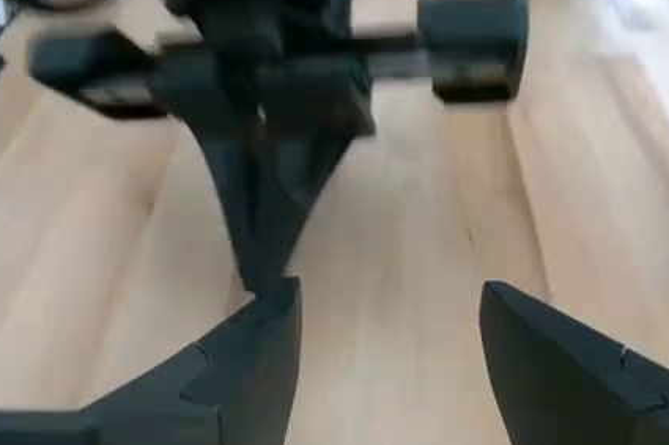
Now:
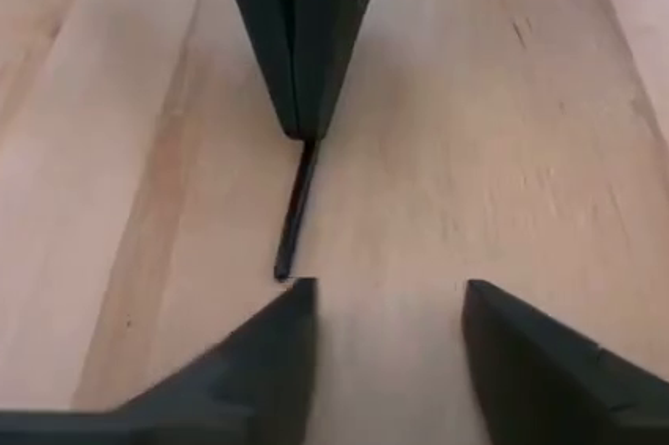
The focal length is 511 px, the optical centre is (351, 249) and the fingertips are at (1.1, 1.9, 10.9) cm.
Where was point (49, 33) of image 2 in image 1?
[144, 207]
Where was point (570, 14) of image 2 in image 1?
[504, 226]
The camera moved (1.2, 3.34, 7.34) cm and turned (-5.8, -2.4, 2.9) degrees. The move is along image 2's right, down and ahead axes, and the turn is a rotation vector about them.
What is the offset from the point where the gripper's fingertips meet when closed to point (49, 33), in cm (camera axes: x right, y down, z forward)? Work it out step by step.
In image 1: (144, 207)
Lens distortion: small
With the camera's turn undone = (144, 207) rotated by (5.8, 2.4, -2.9) degrees = (163, 165)
Shift in y = 165 − 33 = 132 px
Pixels from centre = 165 − 249 = -84 px
Depth = (focal length × move down − pixels from centre × move ahead) ÷ shift = (511 × 3.34 − (-84) × 7.34) ÷ 132 = (1706.74 − (-616.56)) ÷ 132 = 2323.3 ÷ 132 = 17.6 cm
Right of the camera ≈ -10.5 cm
Down from the camera ≈ -7.6 cm
Offset = (right, down, depth) − fingertips = (-10.5, -7.6, 17.6) − (1.1, 1.9, 10.9) = (-11.6, -9.5, 6.7) cm
Would closing now pinch that exact spot? no
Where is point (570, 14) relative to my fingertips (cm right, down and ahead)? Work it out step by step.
In image 1: (504, 226)
Lens distortion: small
With the camera's turn undone = (504, 226) rotated by (5.8, 2.4, -2.9) degrees = (527, 165)
Shift in y = 165 − 14 = 151 px
Pixels from centre = 165 − 249 = -84 px
Depth = (focal length × move down − pixels from centre × move ahead) ÷ shift = (511 × 3.34 − (-84) × 7.34) ÷ 151 = (1706.74 − (-616.56)) ÷ 151 = 2323.3 ÷ 151 = 15.4 cm
Right of the camera = (x − centre x) × depth ÷ focal length = (570 − 351) × 15.4 ÷ 511 = 6.6 cm
Down from the camera = (y − centre y) × depth ÷ focal length = (14 − 249) × 15.4 ÷ 511 = -7.1 cm
Offset = (right, down, depth) − fingertips = (6.6, -7.1, 15.4) − (1.1, 1.9, 10.9) = (5.5, -9.0, 4.5) cm
Would closing now pinch that exact spot? no
